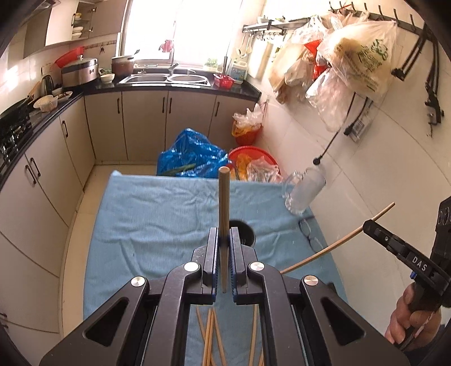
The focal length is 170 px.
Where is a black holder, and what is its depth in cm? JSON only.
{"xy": [244, 231], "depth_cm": 36.8}
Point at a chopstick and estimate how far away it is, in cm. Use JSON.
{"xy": [224, 214], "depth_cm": 10.9}
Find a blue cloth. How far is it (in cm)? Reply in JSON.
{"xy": [158, 214], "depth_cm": 43.9}
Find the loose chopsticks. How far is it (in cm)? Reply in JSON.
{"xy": [210, 335], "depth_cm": 25.7}
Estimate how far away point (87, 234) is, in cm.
94.3
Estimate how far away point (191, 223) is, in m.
0.448
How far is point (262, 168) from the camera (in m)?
0.961
